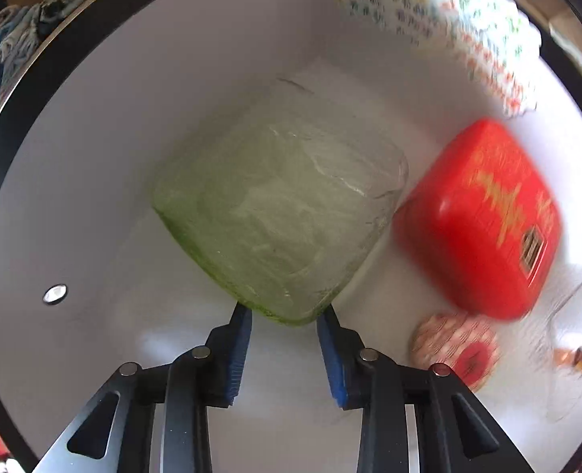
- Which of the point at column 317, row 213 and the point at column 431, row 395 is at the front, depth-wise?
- the point at column 431, row 395
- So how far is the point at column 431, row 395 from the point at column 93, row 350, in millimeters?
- 209 millimeters
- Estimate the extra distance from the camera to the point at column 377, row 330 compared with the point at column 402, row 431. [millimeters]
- 80 millimeters
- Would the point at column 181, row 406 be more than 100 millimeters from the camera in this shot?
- no
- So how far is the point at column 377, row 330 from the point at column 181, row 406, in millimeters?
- 106 millimeters
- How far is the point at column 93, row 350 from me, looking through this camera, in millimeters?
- 125 millimeters
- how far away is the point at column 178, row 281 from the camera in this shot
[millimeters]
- 129 millimeters
